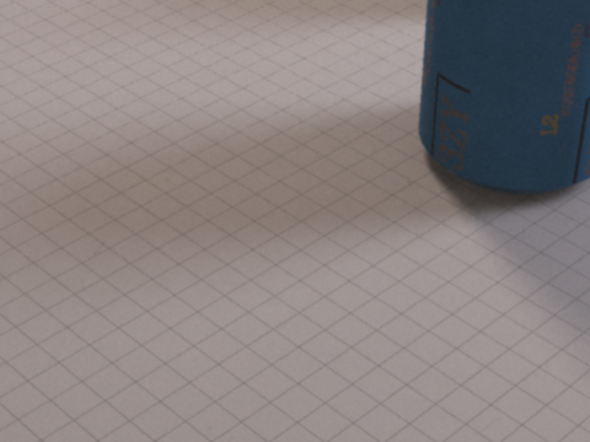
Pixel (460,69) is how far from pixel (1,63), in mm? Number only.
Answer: 189
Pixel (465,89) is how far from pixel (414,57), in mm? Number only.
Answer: 97
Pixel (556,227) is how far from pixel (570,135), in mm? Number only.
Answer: 30
